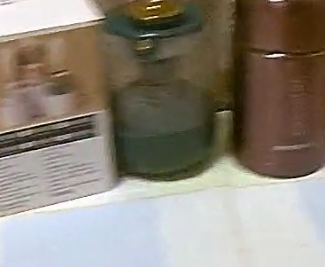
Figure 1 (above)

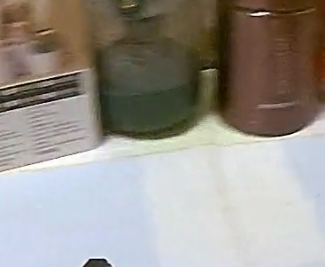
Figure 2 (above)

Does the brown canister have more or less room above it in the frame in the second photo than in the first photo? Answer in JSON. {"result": "less"}
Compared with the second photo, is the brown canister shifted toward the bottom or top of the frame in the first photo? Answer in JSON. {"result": "bottom"}
